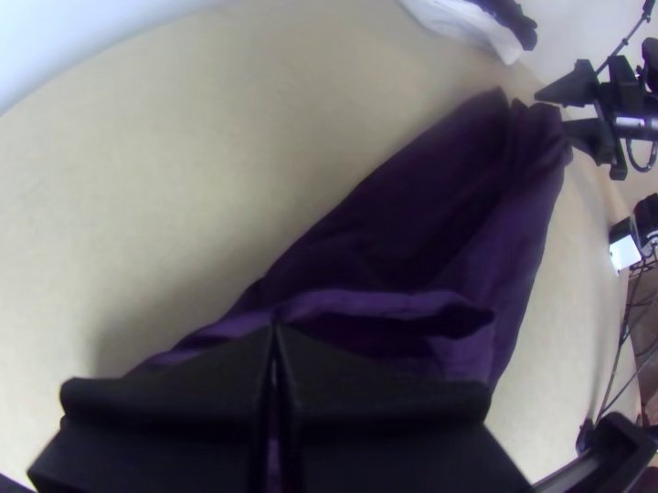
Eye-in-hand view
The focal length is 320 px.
The distance from the camera to the spot at pixel 174,210 is 20.2 cm.
The direct distance between the spot at pixel 102,366 and the spot at pixel 174,210 works out to 12.0 cm.
As the crow flies, the spot at pixel 512,425 to the spot at pixel 441,82 is 40.3 cm.
In camera coordinates, the spot at pixel 283,122 has a depth of 25.7 cm.
Looking through the camera, the spot at pixel 102,366 is about 15.1 cm away.
